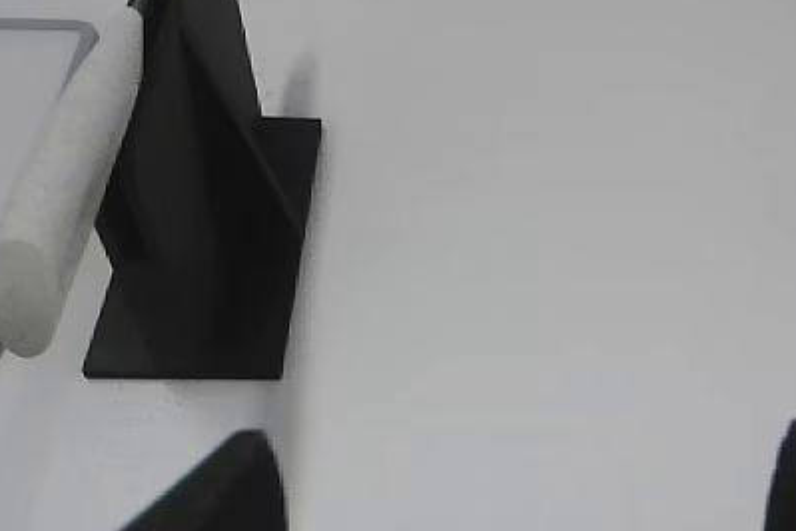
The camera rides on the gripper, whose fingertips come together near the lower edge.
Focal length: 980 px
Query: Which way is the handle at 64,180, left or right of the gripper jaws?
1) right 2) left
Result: 2)
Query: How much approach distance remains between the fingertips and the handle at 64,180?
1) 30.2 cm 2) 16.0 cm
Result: 2)
